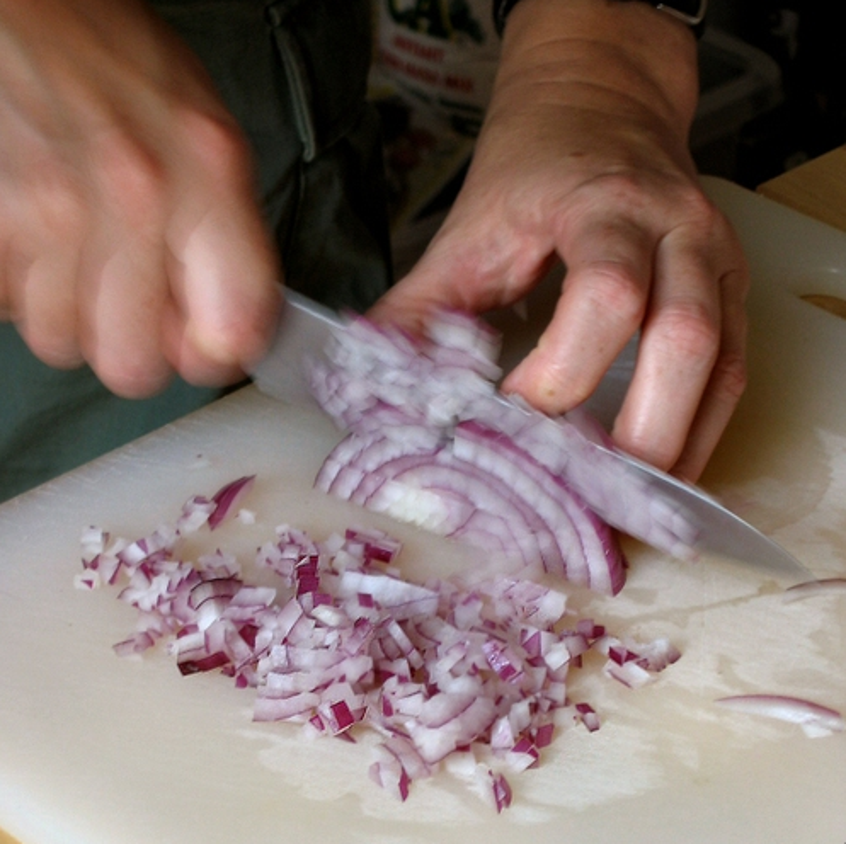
Quick check: how far is point (434, 417) from the knife near (623, 468)? I need it in mm. A rough figure will do.
65 mm
Estimate the distance from the camera to point (434, 417). I need it in mm. A rough figure will do.
575 mm
I want to know how far the knife is from the camera. I need it in mm. A rough figure will do.
550 mm
what depth is point (780, 504) at
I need it in mm. A rough figure will do.
607 mm
How far is point (123, 627) from where the picture was taken? I need it in mm. A rough figure will do.
559 mm
